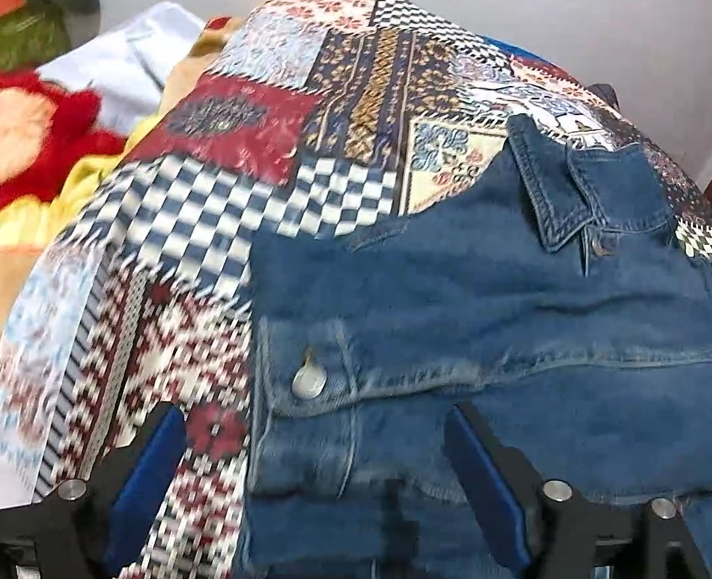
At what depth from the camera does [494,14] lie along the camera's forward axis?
118.3 cm

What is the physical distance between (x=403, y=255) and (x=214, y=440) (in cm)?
16.7

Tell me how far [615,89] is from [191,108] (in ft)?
5.870

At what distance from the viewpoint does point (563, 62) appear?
4.283 feet

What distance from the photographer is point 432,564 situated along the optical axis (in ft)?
0.511

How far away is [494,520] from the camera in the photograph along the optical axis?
0.244 ft

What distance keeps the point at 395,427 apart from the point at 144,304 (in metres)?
0.172

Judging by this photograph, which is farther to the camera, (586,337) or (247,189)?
(247,189)

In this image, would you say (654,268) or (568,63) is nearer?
(654,268)

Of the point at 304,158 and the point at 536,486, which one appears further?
the point at 304,158

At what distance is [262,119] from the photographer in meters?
0.348

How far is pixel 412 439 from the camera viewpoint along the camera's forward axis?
0.633ft

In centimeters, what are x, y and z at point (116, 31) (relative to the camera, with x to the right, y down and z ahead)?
(-48.9, -55.9, 62.2)

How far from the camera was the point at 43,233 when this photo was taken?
0.224 meters

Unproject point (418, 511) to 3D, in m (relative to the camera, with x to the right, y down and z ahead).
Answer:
(0.032, 0.105, 0.172)

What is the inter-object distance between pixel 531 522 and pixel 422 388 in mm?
146

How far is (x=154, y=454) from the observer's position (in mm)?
82
